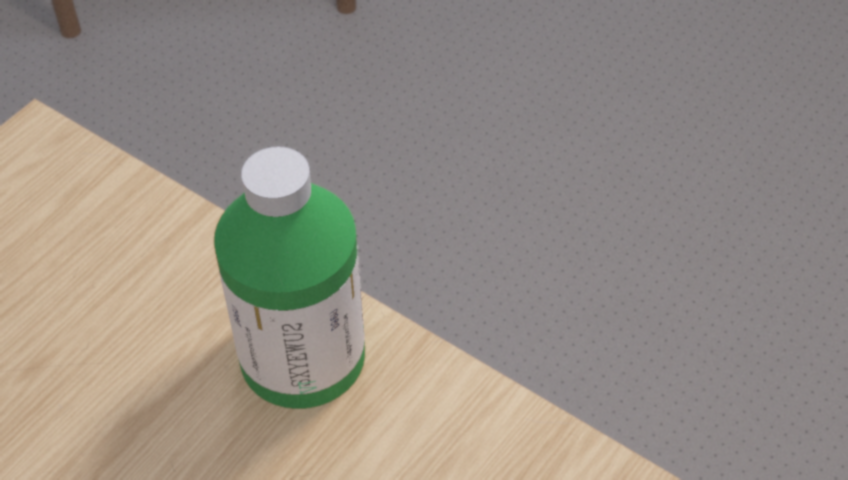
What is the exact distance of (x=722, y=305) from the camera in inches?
58.98

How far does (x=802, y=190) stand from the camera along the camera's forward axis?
1.605 metres

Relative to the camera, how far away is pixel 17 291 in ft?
2.382

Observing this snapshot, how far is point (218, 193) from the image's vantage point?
5.286 feet

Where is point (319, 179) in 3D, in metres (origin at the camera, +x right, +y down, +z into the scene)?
(-0.130, -0.075, 1.624)

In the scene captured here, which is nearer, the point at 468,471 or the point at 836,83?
the point at 468,471

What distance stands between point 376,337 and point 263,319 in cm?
10.2

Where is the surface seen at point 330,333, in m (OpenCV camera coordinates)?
(-0.045, 0.045, 0.634)

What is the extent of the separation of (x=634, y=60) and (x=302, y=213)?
1229mm

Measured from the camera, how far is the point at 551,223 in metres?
1.576

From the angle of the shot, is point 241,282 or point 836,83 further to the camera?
point 836,83

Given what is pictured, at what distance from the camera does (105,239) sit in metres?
0.749

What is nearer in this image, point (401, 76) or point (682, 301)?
point (682, 301)

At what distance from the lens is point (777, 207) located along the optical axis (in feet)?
5.211

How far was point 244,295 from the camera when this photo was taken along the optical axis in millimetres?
607

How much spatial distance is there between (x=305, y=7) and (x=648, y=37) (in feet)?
1.560

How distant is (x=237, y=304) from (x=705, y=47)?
127.1 cm
